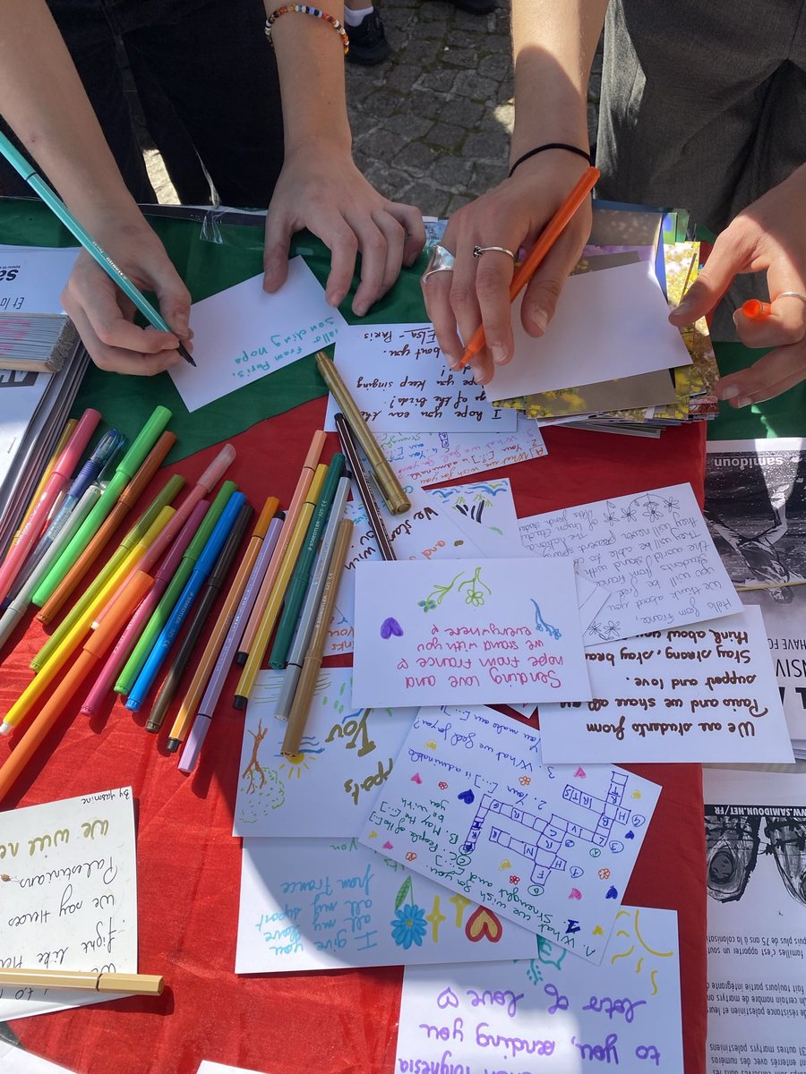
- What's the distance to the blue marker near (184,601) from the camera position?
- 49.7 cm.
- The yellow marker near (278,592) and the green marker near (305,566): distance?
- 2.3 cm.
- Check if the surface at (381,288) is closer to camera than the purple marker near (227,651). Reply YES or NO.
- NO.
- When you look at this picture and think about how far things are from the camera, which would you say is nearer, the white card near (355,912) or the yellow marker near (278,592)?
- The white card.
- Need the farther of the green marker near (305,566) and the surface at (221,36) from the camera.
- The surface at (221,36).
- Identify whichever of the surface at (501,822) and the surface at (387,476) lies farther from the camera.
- The surface at (387,476).
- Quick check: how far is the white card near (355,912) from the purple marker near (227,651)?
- 15.8 cm.
